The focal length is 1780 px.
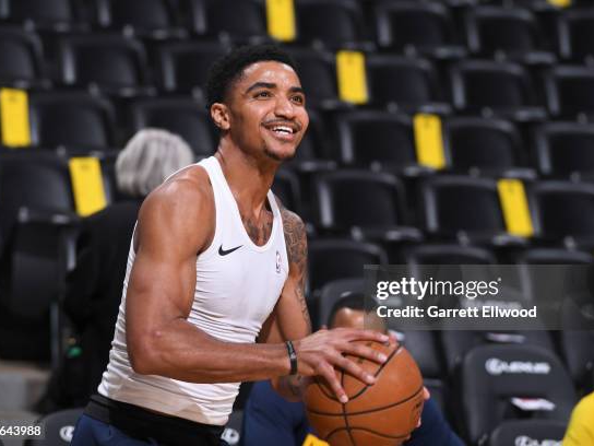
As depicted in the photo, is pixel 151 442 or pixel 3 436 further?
pixel 3 436

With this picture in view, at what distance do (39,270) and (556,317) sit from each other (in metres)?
2.28

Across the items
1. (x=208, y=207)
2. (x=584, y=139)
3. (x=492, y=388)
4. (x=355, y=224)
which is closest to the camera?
(x=208, y=207)

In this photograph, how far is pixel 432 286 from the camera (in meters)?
5.25

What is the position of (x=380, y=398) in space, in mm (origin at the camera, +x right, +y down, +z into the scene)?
(189, 396, 4019)

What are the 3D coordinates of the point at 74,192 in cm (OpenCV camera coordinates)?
(-106, -14, 846)

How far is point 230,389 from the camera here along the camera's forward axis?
4354 millimetres

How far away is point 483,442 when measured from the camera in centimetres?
638

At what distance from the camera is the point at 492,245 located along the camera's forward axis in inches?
362

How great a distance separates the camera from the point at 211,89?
14.4ft

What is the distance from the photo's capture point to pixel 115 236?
235 inches

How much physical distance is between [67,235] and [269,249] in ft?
11.6

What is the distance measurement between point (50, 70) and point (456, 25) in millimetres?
3371

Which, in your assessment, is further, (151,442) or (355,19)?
(355,19)

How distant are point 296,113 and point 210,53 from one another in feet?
21.7

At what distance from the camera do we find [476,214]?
9.77 m

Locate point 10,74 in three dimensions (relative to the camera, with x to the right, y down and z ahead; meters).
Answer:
(-1.62, -0.84, 10.06)

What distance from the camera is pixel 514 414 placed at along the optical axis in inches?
274

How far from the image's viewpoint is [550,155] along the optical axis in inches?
436

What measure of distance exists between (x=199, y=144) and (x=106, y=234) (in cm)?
362

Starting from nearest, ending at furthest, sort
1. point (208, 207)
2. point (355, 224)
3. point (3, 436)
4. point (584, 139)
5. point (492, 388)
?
point (208, 207), point (3, 436), point (492, 388), point (355, 224), point (584, 139)

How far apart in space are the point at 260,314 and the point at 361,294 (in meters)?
2.00

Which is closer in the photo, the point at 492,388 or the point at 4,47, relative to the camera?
the point at 492,388
